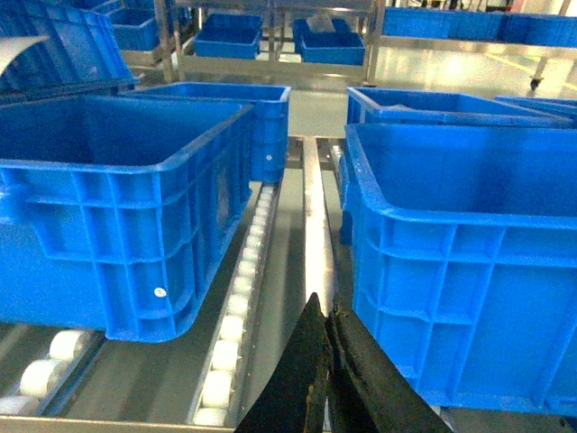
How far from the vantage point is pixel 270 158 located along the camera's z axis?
73.2cm

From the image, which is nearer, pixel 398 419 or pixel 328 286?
pixel 398 419

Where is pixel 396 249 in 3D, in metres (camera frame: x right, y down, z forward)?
(0.062, 0.016, 0.231)

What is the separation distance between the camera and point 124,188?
258 mm

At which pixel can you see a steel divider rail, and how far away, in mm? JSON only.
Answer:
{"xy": [318, 225], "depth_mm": 584}

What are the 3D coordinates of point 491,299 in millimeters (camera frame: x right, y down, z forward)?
(128, 50, 240)

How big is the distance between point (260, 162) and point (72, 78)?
1.488ft

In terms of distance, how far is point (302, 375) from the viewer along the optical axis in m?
0.071

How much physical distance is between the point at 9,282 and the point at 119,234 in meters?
0.129

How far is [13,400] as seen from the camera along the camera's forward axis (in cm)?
27.9

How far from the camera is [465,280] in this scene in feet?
0.772

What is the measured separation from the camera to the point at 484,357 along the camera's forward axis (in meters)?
0.263

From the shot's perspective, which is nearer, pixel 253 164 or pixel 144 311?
pixel 144 311

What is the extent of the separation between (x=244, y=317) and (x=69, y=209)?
197 mm

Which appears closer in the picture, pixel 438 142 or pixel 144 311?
pixel 144 311

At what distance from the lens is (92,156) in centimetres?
68.8

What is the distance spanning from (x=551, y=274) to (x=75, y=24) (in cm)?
100.1

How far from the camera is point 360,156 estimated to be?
35.0 centimetres
